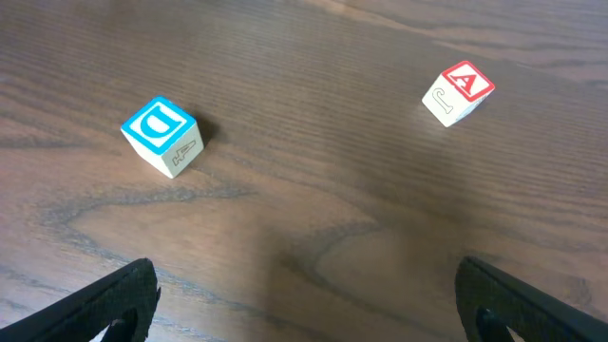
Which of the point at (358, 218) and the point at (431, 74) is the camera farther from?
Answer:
point at (431, 74)
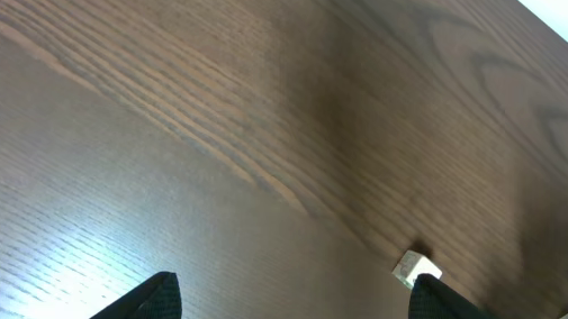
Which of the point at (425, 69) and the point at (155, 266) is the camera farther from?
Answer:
point at (425, 69)
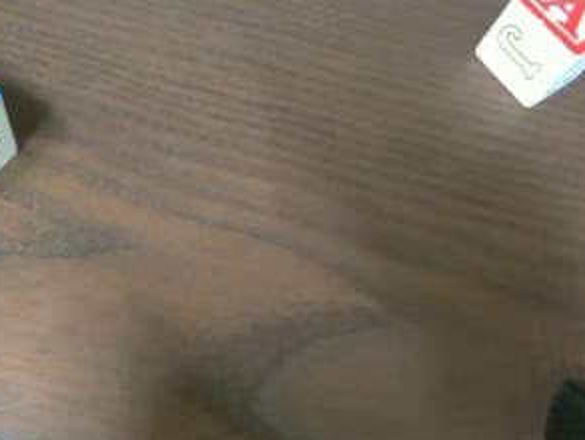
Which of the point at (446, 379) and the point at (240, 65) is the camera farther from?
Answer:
point at (240, 65)
